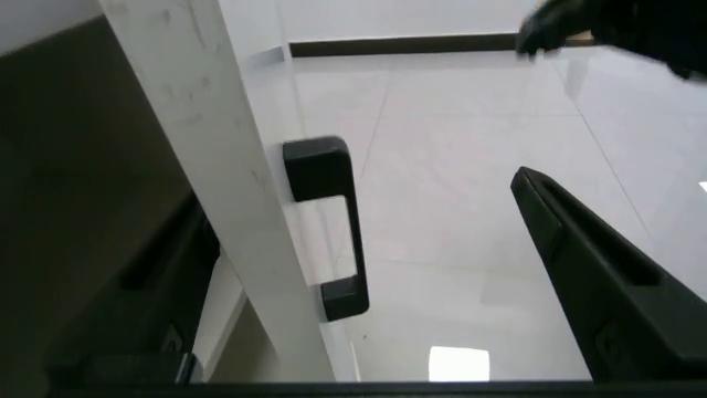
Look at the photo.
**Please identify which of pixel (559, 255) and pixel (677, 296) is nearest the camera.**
pixel (677, 296)

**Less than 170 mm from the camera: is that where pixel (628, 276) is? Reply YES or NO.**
YES

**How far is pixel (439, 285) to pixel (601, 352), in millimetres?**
666 mm

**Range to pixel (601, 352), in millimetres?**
84 mm

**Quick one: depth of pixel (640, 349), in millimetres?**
74 mm

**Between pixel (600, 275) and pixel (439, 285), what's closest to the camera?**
pixel (600, 275)

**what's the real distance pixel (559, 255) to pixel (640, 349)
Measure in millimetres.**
32 mm

